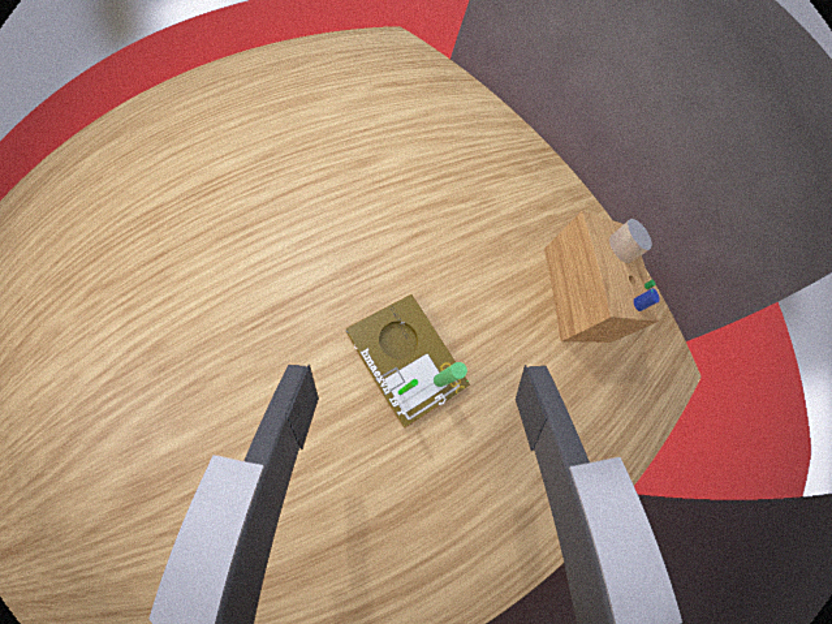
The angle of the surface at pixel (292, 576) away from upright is 90°.
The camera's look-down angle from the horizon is 67°.
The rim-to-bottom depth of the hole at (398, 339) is 0.006m.
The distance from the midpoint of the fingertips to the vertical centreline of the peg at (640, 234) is 0.227m.
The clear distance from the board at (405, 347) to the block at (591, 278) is 0.103m.
